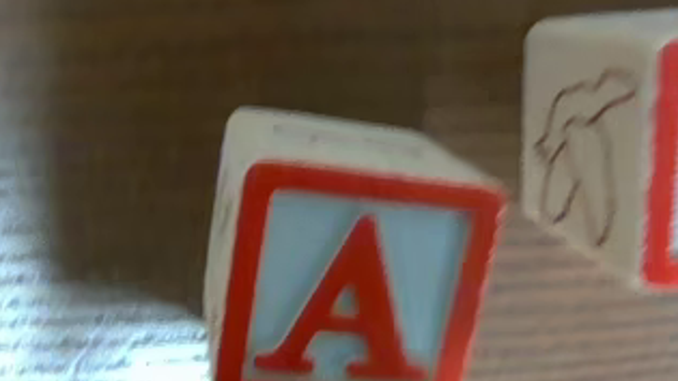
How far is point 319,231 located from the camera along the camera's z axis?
7.5 centimetres

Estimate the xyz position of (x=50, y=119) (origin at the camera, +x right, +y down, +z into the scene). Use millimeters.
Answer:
(-41, -10, 94)

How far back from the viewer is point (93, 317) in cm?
10.4

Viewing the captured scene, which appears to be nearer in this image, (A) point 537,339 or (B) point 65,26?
(B) point 65,26

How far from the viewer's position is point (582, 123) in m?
0.092

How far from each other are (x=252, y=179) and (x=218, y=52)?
31 millimetres

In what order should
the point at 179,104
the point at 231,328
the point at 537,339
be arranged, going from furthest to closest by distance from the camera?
the point at 537,339 > the point at 179,104 > the point at 231,328

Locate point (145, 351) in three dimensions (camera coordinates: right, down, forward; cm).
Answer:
(-3.1, 2.5, 10.7)

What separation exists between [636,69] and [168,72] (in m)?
0.058

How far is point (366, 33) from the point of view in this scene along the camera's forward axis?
10.0cm

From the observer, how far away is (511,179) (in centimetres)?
11.1

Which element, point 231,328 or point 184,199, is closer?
point 231,328

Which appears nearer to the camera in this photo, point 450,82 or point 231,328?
point 231,328

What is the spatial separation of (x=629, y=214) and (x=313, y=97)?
0.144 ft

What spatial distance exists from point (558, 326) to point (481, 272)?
4.8 centimetres

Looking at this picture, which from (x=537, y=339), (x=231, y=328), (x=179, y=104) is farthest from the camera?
(x=537, y=339)

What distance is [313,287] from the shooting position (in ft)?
0.251

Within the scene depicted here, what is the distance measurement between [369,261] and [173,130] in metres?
0.038

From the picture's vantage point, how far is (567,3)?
10.6 cm

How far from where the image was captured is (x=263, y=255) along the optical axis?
2.93 inches

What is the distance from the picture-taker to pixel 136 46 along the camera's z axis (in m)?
0.094

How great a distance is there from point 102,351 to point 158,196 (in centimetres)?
2.7

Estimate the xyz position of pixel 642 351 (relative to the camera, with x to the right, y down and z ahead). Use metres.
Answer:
(0.052, 0.028, 0.126)
